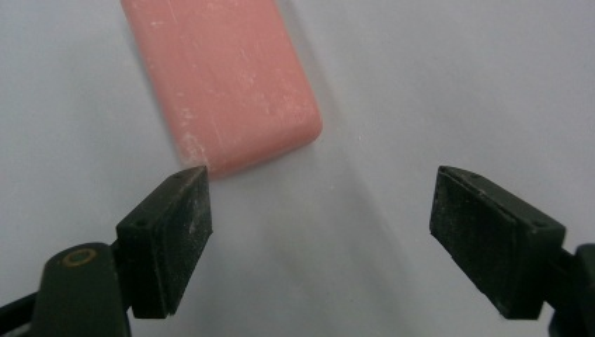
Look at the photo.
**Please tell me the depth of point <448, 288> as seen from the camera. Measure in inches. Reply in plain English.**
From the viewpoint of this photo, point <448, 288> is 5.2 in away.

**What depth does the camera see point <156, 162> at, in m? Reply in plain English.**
Point <156, 162> is at a depth of 0.124 m.

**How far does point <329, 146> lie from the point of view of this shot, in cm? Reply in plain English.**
From the lens, point <329, 146> is about 13.2 cm away.

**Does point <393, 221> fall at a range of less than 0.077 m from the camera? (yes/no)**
No

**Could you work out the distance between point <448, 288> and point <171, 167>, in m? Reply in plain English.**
A straight line from point <448, 288> to point <171, 167> would be 0.128 m long.

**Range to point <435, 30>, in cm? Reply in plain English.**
The distance from the camera to point <435, 30> is 14.4 cm.

